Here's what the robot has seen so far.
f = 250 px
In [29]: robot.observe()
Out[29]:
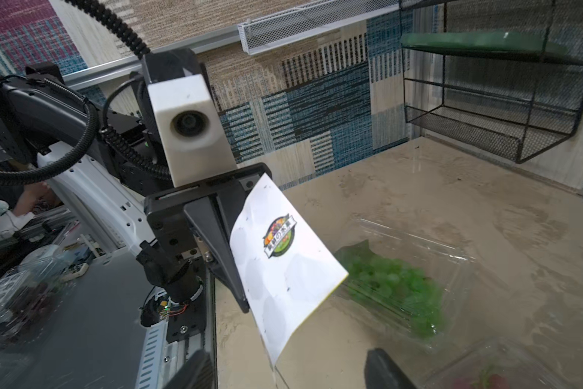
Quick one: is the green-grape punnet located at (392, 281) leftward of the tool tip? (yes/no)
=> No
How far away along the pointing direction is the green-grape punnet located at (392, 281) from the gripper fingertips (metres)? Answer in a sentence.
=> Along the gripper's pointing direction, the green-grape punnet located at (392, 281) lies ahead of the fingertips by 0.243 m.
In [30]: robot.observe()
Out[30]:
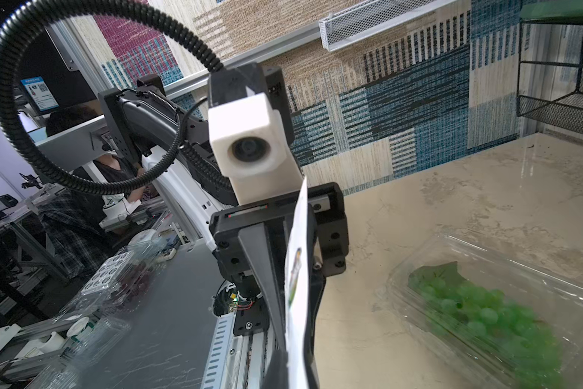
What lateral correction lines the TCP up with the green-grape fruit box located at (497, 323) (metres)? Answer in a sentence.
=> Taken left-right from the claw, the green-grape fruit box located at (497, 323) is located 0.249 m to the right.
